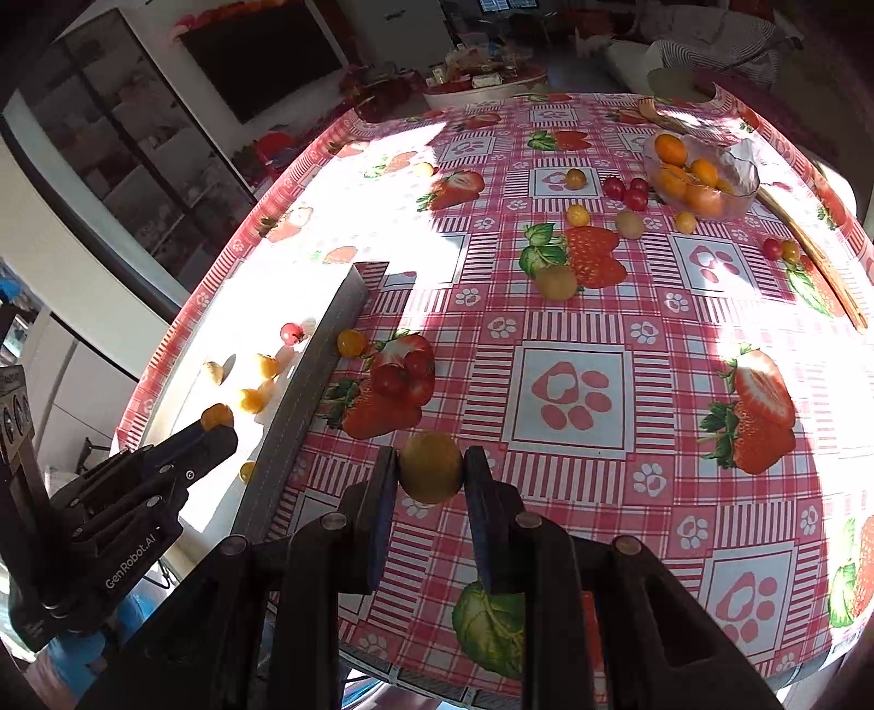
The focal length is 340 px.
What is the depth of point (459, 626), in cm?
13.6
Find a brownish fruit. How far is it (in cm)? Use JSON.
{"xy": [429, 459], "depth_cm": 11.1}
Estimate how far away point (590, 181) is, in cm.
27.2
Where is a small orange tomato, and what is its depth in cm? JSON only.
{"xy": [350, 341], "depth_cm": 23.9}
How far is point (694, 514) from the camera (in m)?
0.121
